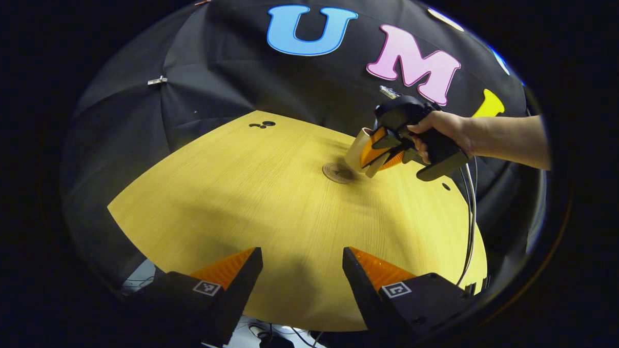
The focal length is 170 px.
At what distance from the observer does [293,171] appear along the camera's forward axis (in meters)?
0.411

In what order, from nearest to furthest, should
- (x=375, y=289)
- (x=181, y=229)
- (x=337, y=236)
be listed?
1. (x=375, y=289)
2. (x=181, y=229)
3. (x=337, y=236)

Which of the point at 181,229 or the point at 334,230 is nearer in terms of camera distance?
the point at 181,229

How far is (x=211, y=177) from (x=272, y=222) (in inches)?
7.15

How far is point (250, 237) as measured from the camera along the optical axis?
23.4 cm

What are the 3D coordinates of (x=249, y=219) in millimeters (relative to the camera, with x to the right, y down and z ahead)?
(-104, 89, 264)

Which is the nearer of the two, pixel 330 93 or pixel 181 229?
pixel 181 229

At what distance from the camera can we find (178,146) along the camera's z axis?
1.903ft

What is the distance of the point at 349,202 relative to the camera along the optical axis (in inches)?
14.35

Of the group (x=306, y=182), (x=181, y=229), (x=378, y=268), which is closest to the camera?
(x=378, y=268)

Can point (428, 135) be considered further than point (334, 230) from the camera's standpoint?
No

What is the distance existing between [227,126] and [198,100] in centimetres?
27.4

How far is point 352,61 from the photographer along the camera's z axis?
44.8 centimetres

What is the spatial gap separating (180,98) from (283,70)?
0.483 meters

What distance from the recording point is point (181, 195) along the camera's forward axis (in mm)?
251

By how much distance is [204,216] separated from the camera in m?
0.237

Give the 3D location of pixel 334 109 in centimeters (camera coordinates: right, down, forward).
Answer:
(10.5, -30.8, 63.5)

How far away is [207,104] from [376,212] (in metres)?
0.824

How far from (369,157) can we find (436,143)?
0.147 m

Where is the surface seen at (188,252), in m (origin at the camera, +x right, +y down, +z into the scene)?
(-0.185, 0.135, 0.171)

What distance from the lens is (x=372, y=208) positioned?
14.31 inches

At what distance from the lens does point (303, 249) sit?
24.1 cm

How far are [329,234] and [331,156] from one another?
31.4 cm
